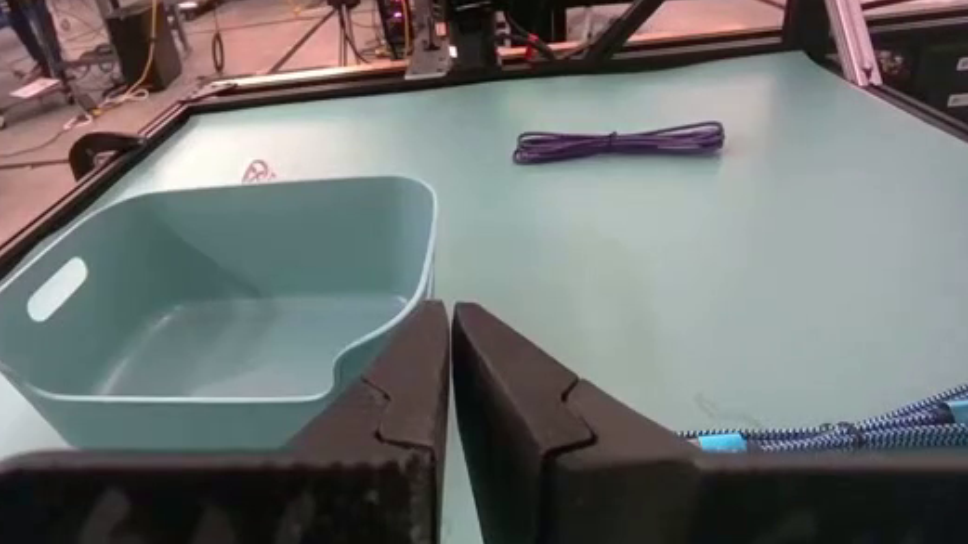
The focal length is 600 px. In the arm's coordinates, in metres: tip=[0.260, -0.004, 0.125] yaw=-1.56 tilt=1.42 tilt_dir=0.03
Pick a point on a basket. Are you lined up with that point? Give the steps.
Basket: at (197, 316)
Where the gripper would land, going straight down: below the picture
Error right in the picture ≈ -0.170 m
Error up in the picture ≈ 0.246 m
Picture right, in the arm's axes = (cos(yaw), sin(yaw)) = (cos(-1.56), sin(-1.56)) = (0.011, -1.000)
Picture up, in the arm's axes = (-sin(yaw), cos(yaw)) = (1.000, 0.011)
Move = error right · picture right + error up · picture up = -0.170 · (0.011, -1.000) + 0.246 · (1.000, 0.011) = (0.244, 0.173) m
Target = tip + move = (0.260, -0.004) + (0.244, 0.173) = (0.504, 0.169) m
Length of the move = √(0.244² + 0.173²) = 0.299 m
Lined up (within 0.02 m)? 0.299 ≥ 0.02, so no
